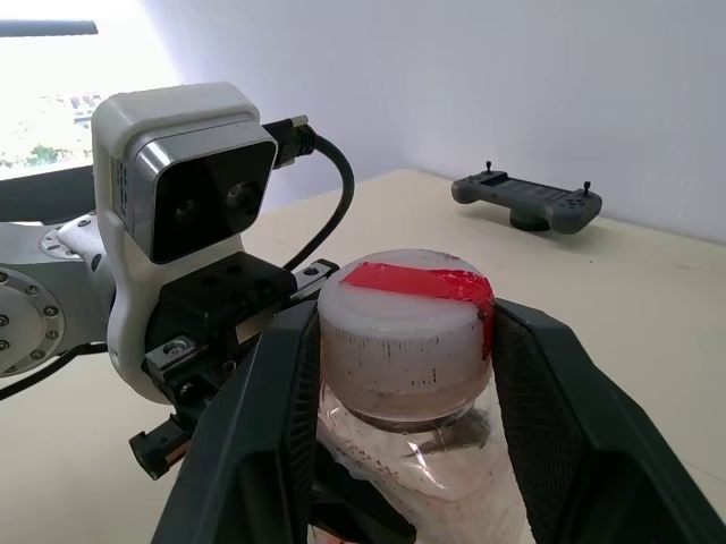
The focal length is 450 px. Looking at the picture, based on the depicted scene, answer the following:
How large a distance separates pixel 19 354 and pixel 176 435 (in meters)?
0.102

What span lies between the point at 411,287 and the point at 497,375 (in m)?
0.025

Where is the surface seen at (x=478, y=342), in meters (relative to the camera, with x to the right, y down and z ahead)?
(0.023, 0.013, 0.088)

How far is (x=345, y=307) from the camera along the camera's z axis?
93 millimetres

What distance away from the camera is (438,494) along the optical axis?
0.103 metres

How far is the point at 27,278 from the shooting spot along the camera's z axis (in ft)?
0.625

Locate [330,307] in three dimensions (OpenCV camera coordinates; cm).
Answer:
(-0.6, 0.7, 9.4)

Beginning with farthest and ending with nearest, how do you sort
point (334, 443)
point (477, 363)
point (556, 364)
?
1. point (334, 443)
2. point (477, 363)
3. point (556, 364)

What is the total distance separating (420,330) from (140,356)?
125 mm

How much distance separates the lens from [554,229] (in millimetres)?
549

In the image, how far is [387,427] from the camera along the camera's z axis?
100 mm

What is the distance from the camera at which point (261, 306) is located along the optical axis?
0.159 metres

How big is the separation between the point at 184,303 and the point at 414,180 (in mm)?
711

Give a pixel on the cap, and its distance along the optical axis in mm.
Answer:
[405, 330], 83 mm

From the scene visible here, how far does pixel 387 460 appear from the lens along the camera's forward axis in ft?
0.344

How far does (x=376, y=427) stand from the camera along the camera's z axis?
0.102 meters

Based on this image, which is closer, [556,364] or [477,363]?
[556,364]

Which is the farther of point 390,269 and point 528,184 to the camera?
point 528,184
